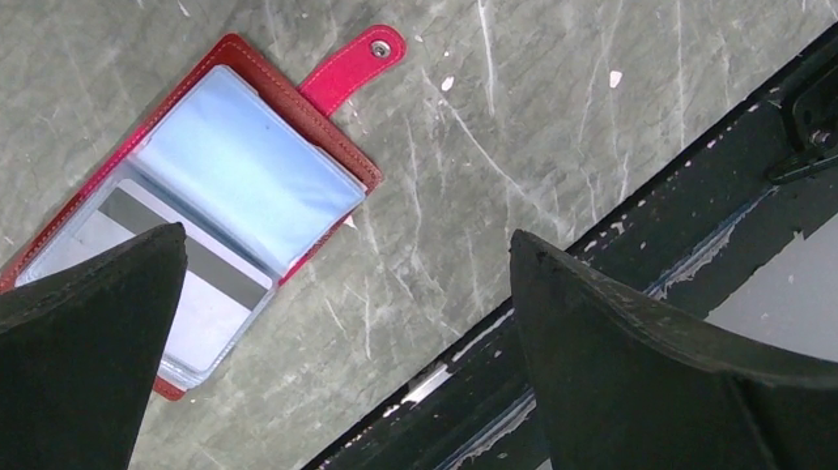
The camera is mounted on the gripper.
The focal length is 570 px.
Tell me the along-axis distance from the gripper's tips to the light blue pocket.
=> Estimated 3.4 inches.
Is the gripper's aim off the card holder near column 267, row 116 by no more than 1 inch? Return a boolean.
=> false
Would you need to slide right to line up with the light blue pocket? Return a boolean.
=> false
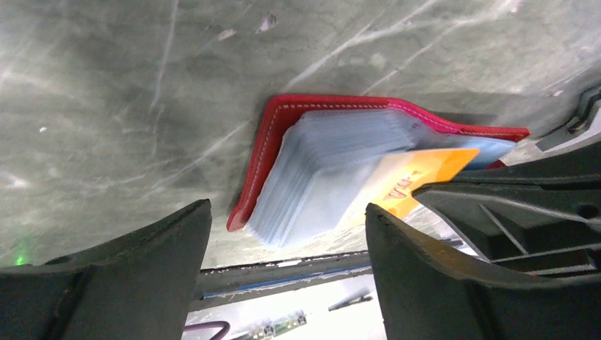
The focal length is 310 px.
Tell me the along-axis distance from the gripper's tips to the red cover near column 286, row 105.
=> Estimated 0.5 inches.
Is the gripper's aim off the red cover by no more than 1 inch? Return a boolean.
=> false
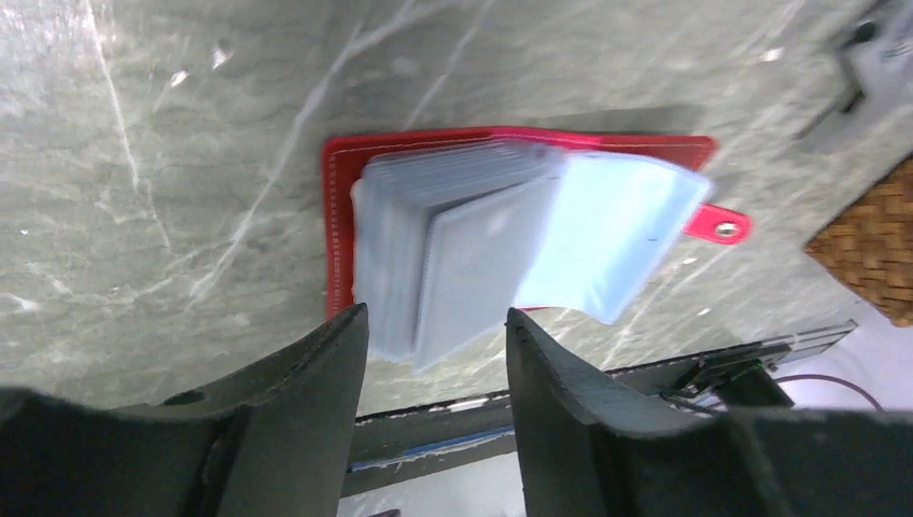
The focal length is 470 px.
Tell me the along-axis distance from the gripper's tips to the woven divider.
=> Estimated 5.4 inches.
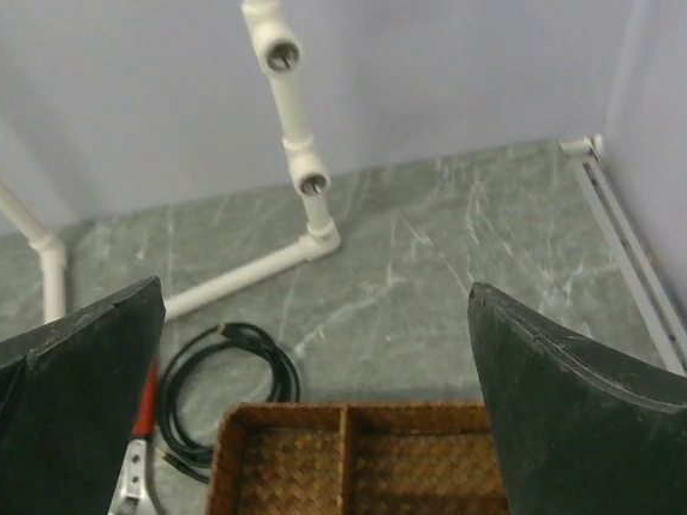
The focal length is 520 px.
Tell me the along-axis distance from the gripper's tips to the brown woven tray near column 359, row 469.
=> Estimated 2.3 inches.
